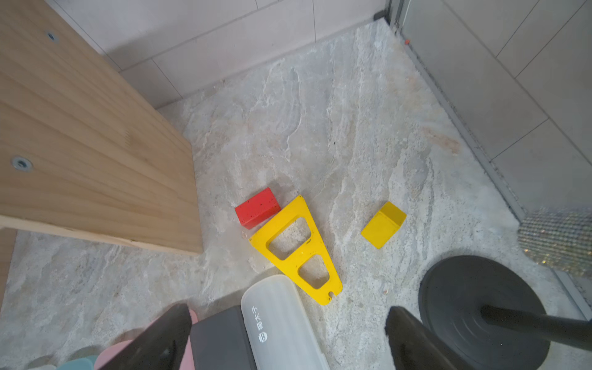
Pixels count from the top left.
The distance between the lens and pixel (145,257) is 33.9 cm.
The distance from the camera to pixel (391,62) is 36.0 cm.
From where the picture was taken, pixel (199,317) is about 29.3 cm away.
